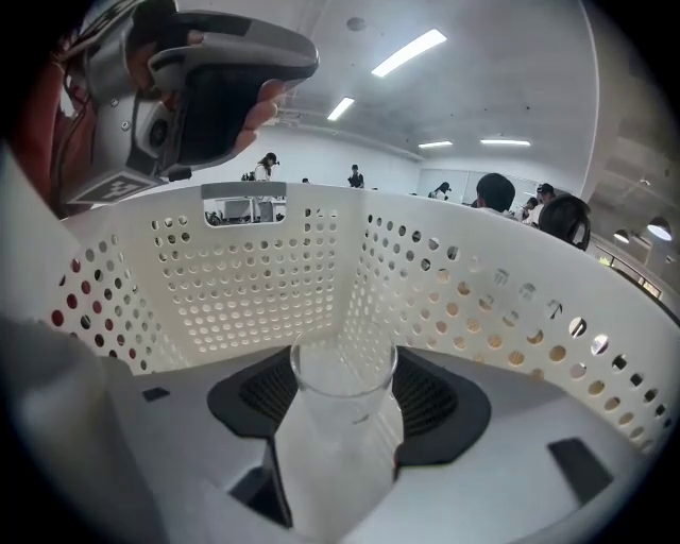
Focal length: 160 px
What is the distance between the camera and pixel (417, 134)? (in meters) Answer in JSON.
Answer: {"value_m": 4.525}
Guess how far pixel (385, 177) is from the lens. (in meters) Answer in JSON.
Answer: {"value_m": 5.359}
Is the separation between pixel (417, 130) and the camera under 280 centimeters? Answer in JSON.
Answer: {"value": false}
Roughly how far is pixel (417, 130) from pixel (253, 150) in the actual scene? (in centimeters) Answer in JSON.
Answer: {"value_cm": 533.8}
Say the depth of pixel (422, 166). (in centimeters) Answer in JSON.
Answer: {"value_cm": 535.9}
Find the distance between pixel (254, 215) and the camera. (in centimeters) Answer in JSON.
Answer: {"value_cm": 403.0}
